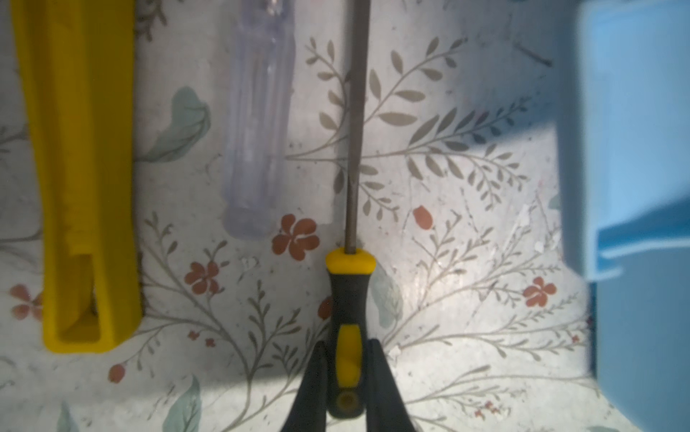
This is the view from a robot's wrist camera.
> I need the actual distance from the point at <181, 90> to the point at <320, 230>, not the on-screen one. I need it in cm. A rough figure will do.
6 cm
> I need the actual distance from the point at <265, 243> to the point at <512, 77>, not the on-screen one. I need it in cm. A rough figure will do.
10 cm
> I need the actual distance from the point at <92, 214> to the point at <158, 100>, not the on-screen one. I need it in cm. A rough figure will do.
4 cm
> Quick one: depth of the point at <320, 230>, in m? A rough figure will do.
0.09 m
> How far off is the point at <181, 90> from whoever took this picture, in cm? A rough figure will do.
8 cm
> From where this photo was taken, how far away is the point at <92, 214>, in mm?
70 mm
